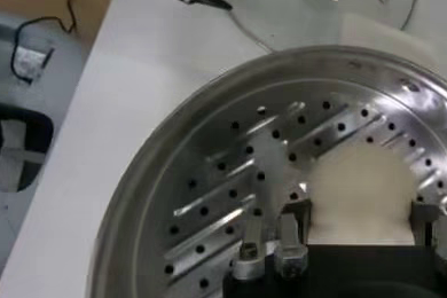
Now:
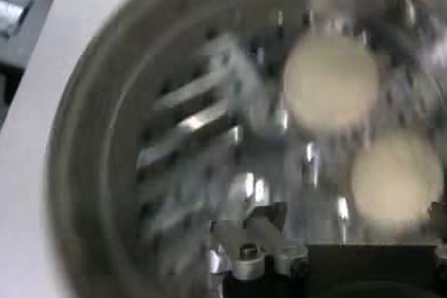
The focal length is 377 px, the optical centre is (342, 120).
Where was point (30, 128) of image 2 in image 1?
[59, 199]
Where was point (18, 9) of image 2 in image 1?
[41, 55]
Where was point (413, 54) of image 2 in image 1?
[428, 136]
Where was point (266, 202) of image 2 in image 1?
hidden
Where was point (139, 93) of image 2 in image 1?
[171, 186]
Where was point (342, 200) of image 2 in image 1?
hidden
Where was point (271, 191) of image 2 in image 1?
hidden
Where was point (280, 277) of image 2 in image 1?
on the gripper
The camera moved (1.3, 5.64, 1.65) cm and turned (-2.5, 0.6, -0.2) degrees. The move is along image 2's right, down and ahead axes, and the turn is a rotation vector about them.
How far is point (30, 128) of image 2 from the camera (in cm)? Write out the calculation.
Same point in image 1: (59, 199)
Lens distortion: small
Corrected for the turn = (59, 199) rotated by (2.5, -0.6, 0.2) degrees = (55, 182)
Disparity in y = 182 - 128 = 54 px
Pixels from centre = 182 - 120 = 62 px
Depth = (focal length * move down - pixels from centre * move ahead) / disparity = (377 * 5.64 - 62 * 1.65) / 54 = (2126.28 - 102.3) / 54 = 2023.98 / 54 = 37.5 cm
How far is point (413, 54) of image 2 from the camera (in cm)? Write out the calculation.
Same point in image 1: (428, 136)
Lens distortion: small
Corrected for the turn = (428, 136) rotated by (2.5, -0.6, 0.2) degrees = (424, 120)
Disparity in y = 120 - 54 = 66 px
Pixels from centre = 120 - 120 = 0 px
Depth = (focal length * move down - pixels from centre * move ahead) / disparity = (377 * 5.64 - 0 * 1.65) / 66 = (2126.28 - 0) / 66 = 2126.28 / 66 = 32.2 cm
